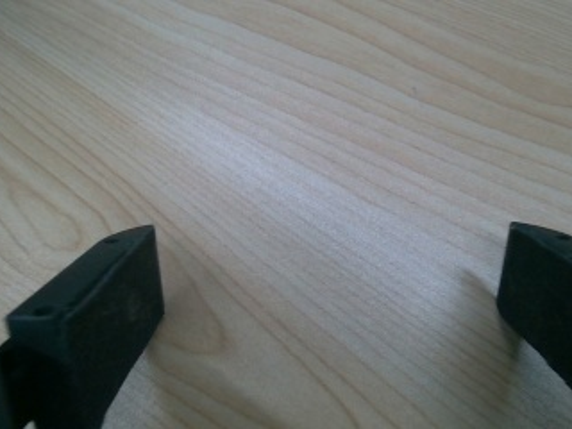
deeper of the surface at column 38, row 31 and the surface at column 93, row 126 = surface at column 38, row 31
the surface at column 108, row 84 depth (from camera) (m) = 0.136
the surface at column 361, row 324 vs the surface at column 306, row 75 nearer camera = surface at column 361, row 324
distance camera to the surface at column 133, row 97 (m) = 0.133
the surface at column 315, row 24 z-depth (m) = 0.150
